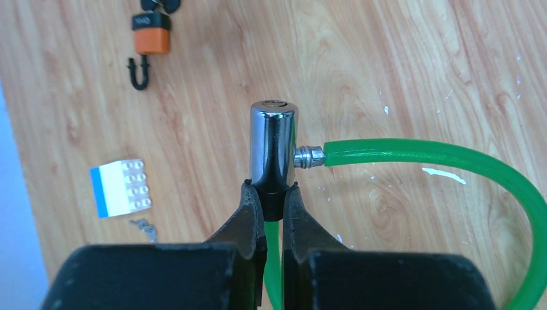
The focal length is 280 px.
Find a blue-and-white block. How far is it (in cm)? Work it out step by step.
Location: (119, 177)
Opposite edges: (115, 161), (126, 214)
Apparent size = √((126 - 115)² + (214 - 161)²) = 54 px
Actual size ≈ 6.4 cm
Depth = focal length · actual size / apparent size = 280 · 6.4 / 54 = 33.2 cm
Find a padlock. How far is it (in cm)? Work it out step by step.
Location: (151, 26)
Opposite edges: (134, 33), (168, 33)
Apparent size = 168 - 134 = 34 px
Actual size ≈ 4.1 cm
Depth = focal length · actual size / apparent size = 280 · 4.1 / 34 = 33.8 cm
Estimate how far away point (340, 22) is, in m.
0.254
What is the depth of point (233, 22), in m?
0.295
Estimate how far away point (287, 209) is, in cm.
10.6
